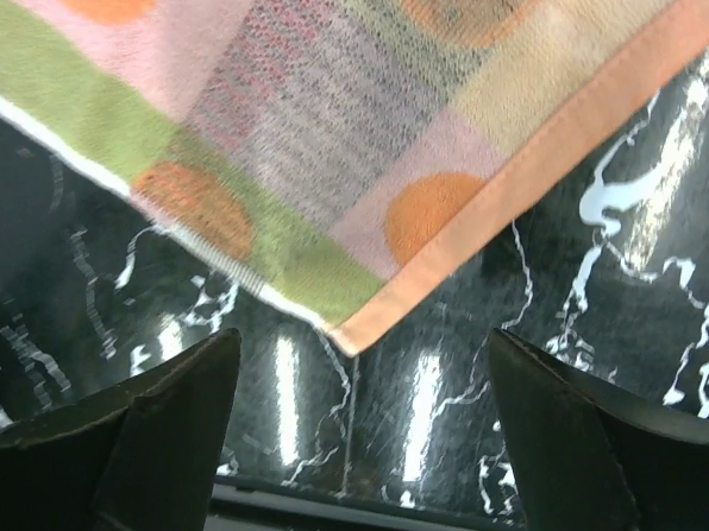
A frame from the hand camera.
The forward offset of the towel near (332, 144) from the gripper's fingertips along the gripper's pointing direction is 5.0 cm.
